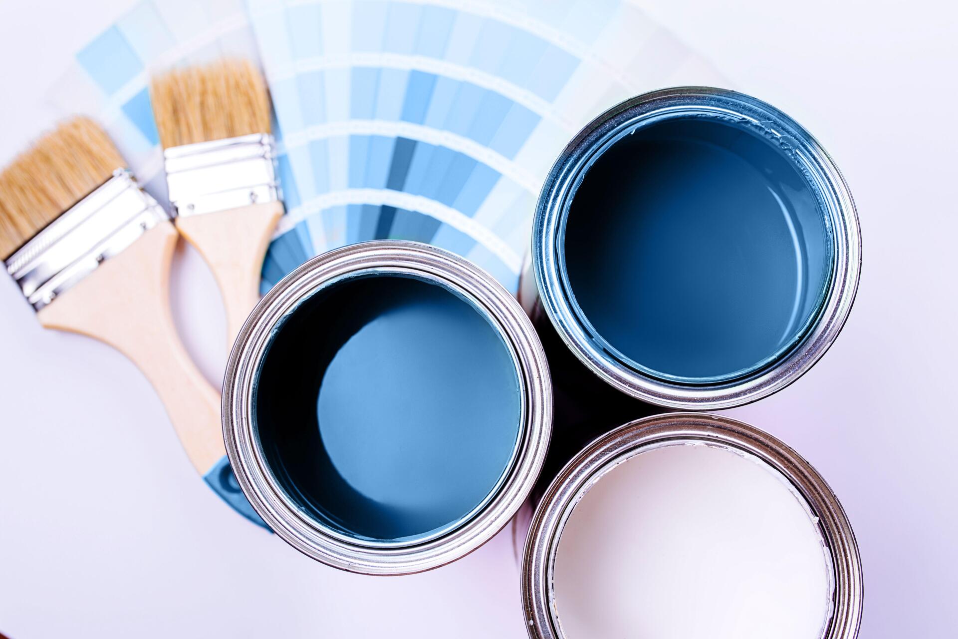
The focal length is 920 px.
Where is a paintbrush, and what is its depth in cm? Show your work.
Pixel: (222, 171)
Edge pixels: (205, 65), (231, 347)
Apparent size = sqrt((231 - 205)^2 + (347 - 65)^2) = 283 px
Real size: about 11.8 cm
Distance = focal length * real size / apparent size = 920 * 11.8 / 283 = 38.4 cm
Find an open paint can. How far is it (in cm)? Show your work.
Pixel: (693, 248)
Edge pixels: (532, 248), (859, 248)
Apparent size = 859 - 532 = 327 px
Real size: about 10.7 cm
Distance = focal length * real size / apparent size = 920 * 10.7 / 327 = 30.1 cm
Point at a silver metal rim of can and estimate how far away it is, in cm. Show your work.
Pixel: (254, 453)
Edge pixels: (306, 554), (467, 260)
Apparent size = sqrt((467 - 306)^2 + (554 - 260)^2) = 335 px
Real size: about 10.6 cm
Distance = focal length * real size / apparent size = 920 * 10.6 / 335 = 29.1 cm
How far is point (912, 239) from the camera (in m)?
0.395
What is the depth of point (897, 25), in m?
0.396
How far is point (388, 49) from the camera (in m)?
0.402
